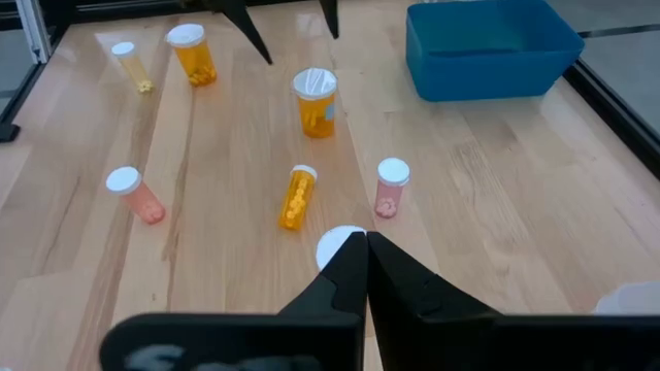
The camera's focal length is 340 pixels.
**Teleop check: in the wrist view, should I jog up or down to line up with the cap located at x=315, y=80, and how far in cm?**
up 3.8

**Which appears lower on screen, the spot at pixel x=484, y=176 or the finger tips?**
the finger tips

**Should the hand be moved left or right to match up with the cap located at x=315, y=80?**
left

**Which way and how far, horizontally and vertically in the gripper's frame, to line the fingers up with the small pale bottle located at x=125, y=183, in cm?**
left 18.5, down 4.0

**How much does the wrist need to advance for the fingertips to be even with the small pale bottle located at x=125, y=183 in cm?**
16.7

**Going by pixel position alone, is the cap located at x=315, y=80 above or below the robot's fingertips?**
above

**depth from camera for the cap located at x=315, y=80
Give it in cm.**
34.6

